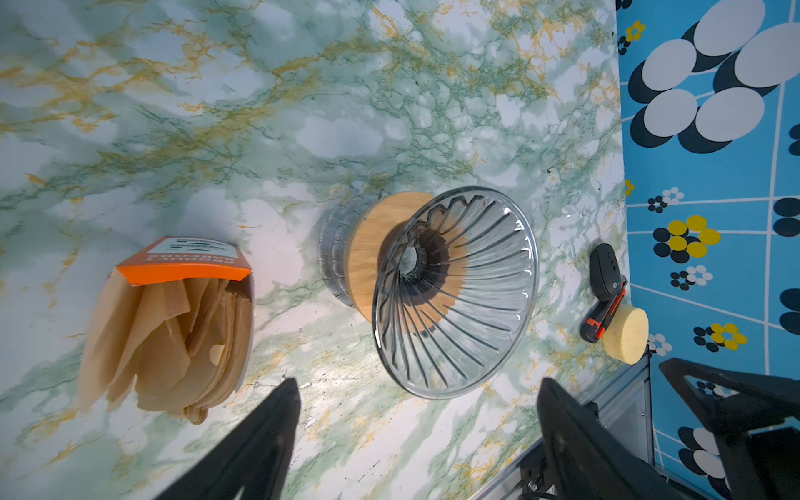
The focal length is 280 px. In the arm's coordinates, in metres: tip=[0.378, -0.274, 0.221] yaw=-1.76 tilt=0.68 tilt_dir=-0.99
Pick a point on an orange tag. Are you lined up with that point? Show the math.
Orange tag: at (179, 257)
Where the gripper would land if lowered vertically: (371, 350)
Error right in the image ≈ -0.079 m
Error up in the image ≈ 0.038 m
Image right, in the arm's axes = (cos(yaw), sin(yaw)) = (cos(-1.76), sin(-1.76)) = (-0.188, -0.982)
Image up, in the arm's axes = (-sin(yaw), cos(yaw)) = (0.982, -0.188)
Move = error right × image right + error up × image up = -0.079 × (-0.188, -0.982) + 0.038 × (0.982, -0.188) = (0.052, 0.070) m
Target = tip + move = (0.378, -0.274) + (0.052, 0.070) = (0.430, -0.204) m
Length of the move = √(0.052² + 0.070²) = 0.087 m
Lined up (within 0.02 m)? 0.087 ≥ 0.02, so no
